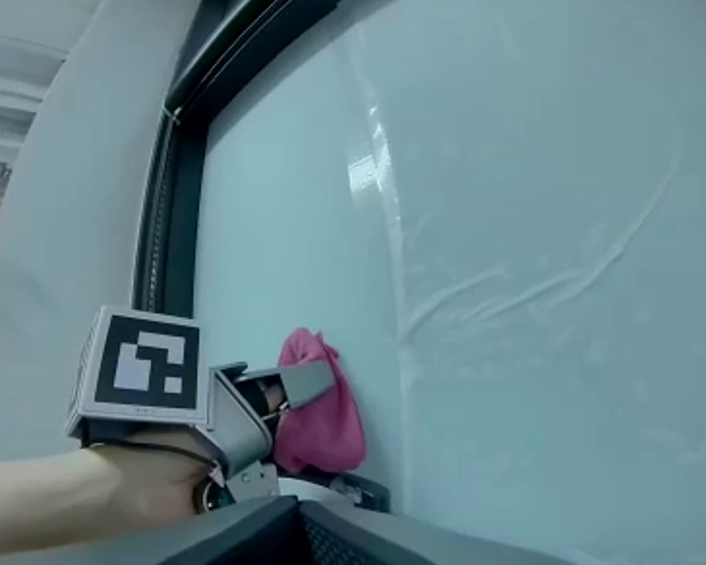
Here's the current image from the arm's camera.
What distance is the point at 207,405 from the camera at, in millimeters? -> 131 millimeters
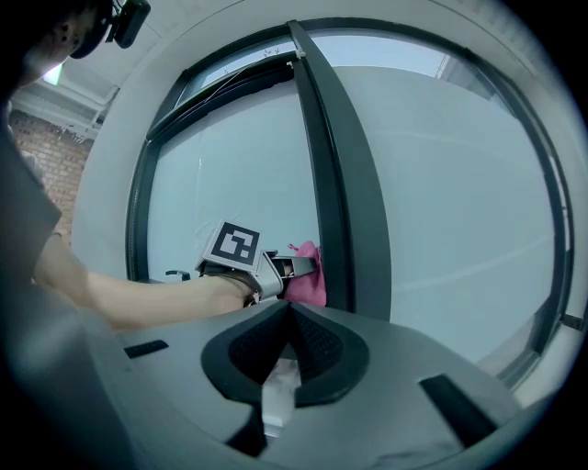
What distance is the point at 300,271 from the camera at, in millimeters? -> 232 millimeters
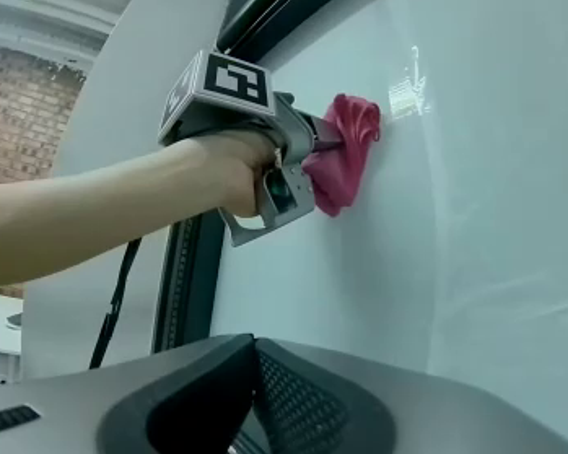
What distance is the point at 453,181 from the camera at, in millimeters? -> 203 millimeters
